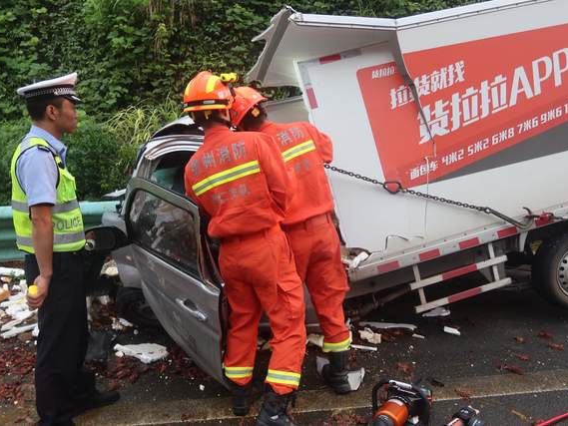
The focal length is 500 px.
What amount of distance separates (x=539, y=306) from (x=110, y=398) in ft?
11.6

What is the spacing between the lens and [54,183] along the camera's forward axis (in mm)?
2658

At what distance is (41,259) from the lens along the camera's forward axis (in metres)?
2.63

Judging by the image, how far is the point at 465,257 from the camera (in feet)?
12.8

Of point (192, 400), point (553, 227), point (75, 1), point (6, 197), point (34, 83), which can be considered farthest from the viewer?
point (75, 1)

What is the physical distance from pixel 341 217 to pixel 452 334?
4.41ft

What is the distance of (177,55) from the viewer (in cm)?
776

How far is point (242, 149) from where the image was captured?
2.77 meters

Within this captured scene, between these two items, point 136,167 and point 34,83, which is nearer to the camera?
point 34,83

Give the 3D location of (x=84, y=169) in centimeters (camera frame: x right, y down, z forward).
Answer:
(-232, -51, 579)

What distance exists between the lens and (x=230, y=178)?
278 centimetres

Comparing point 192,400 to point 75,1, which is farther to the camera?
point 75,1

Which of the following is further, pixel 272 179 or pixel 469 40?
pixel 469 40

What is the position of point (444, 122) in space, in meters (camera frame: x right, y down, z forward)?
(1.14, -0.65, 3.57)

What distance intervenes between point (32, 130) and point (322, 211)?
1773mm

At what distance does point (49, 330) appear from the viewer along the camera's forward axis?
284cm

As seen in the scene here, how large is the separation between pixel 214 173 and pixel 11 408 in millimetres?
2152

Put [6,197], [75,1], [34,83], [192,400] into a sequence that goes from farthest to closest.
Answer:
[75,1] → [6,197] → [192,400] → [34,83]

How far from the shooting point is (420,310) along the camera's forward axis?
3.75 metres

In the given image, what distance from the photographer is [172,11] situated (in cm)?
758

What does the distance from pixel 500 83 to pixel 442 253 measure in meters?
1.29

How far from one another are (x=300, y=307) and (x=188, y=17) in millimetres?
6175

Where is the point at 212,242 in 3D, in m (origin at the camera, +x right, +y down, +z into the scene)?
(-0.47, 0.20, 3.29)
